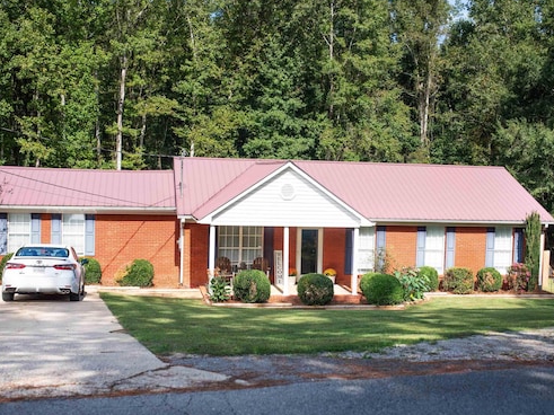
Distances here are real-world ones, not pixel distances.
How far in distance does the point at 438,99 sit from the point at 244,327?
43.9 metres

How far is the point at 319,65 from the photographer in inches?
1706

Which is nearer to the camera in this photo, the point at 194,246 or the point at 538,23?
the point at 194,246

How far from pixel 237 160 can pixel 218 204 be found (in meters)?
6.83

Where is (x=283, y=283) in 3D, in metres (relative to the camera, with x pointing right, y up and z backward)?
(0.23, -2.54, -24.78)

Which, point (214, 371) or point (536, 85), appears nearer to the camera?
point (214, 371)

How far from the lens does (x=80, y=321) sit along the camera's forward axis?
14994mm

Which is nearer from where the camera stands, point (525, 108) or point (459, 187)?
point (459, 187)

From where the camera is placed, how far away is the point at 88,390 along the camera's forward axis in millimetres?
7977

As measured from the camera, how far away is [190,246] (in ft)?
87.6

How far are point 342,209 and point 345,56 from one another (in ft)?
67.7

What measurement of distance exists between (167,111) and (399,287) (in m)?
21.8

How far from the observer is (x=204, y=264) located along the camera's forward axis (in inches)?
1056

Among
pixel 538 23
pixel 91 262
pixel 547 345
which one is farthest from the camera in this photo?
pixel 538 23

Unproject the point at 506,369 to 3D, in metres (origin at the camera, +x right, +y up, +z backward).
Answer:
(2.88, -2.04, -9.33)

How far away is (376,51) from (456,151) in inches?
335

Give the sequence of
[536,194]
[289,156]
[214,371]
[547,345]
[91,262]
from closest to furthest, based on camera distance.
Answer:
1. [214,371]
2. [547,345]
3. [91,262]
4. [536,194]
5. [289,156]

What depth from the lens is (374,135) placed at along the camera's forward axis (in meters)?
43.7

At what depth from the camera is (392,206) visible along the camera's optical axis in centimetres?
2757

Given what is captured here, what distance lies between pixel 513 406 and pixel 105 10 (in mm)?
36839

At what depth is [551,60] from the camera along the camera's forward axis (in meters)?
38.2

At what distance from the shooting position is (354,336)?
12.5 m

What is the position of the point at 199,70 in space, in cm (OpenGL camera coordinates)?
(-434, 765, -4154)
